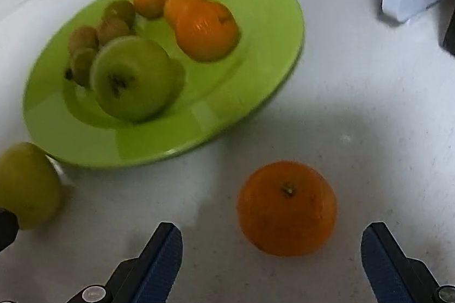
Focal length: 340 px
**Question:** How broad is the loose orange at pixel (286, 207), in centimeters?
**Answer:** 4.3 centimetres

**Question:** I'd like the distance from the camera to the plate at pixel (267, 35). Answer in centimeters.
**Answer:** 22.1 centimetres

